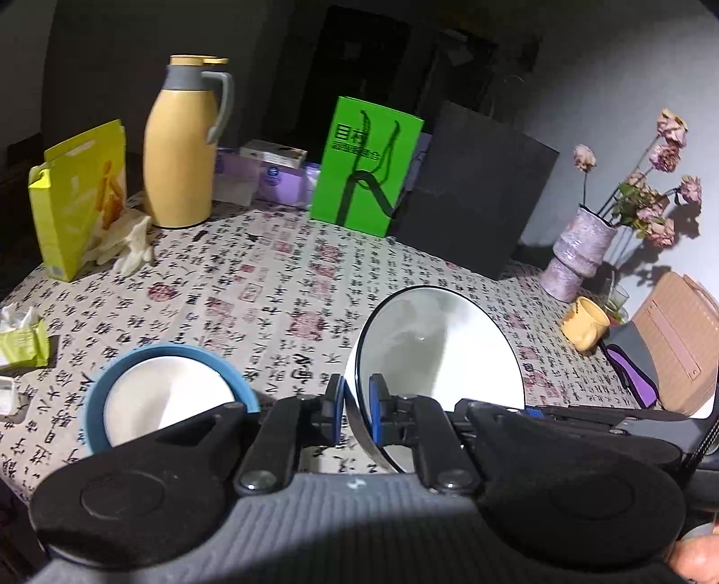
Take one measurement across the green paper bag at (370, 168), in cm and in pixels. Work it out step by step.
Actual size ≈ 17.6 cm
Edges: (323, 155), (404, 178)
Size in the image = √((404 − 323)² + (178 − 155)²) = 84 px
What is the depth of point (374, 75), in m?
3.60
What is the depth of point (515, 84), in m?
2.02
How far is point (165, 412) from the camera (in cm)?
27.5
